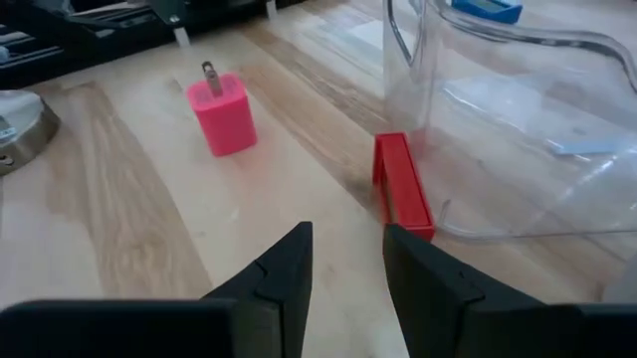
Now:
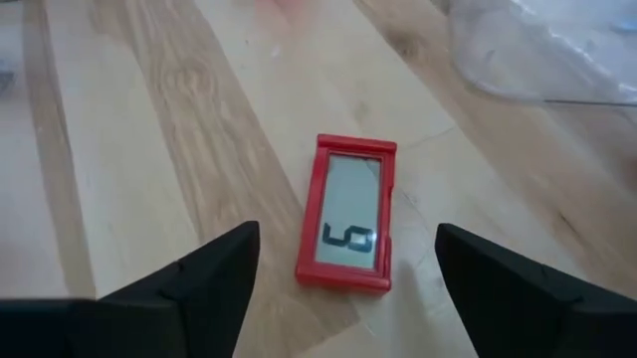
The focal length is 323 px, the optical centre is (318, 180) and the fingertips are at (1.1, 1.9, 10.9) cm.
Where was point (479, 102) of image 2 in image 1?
[449, 248]
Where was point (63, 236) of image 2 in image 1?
out of view
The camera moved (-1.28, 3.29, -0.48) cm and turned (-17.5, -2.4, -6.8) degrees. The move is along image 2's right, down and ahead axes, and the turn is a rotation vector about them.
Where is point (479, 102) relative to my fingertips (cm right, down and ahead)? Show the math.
Same point in image 1: (449, 248)
Lens distortion: small
With the camera's turn undone = (449, 248) rotated by (17.5, 2.4, 6.8) degrees = (459, 165)
Disparity in y = 165 - 102 = 63 px
Pixels from centre = 165 - 180 = -15 px
Depth = (focal length · move down - pixels from centre · move ahead) / disparity = (323 · 3.29 - (-15) · (-0.48)) / 63 = (1062.67 - 7.2) / 63 = 1055.47 / 63 = 16.8 cm
Right of the camera = (x - centre x) · depth / focal length = (479 - 318) · 16.8 / 323 = 8.4 cm
Down from the camera = (y - centre y) · depth / focal length = (102 - 180) · 16.8 / 323 = -4.1 cm
Offset = (right, down, depth) - fingertips = (8.4, -4.1, 16.8) - (1.1, 1.9, 10.9) = (7.3, -6.0, 5.9) cm
Would the fingertips close on that exact spot? no
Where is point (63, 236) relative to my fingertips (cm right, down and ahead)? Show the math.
Same point in image 1: out of view, so can't triangulate
Depth ≈ 14.1 cm
Right of the camera ≈ -11.3 cm
Down from the camera ≈ 2.5 cm
Offset = (right, down, depth) - fingertips = (-11.3, 2.5, 14.1) - (1.1, 1.9, 10.9) = (-12.4, 0.6, 3.2) cm
Would the fingertips close on that exact spot? no
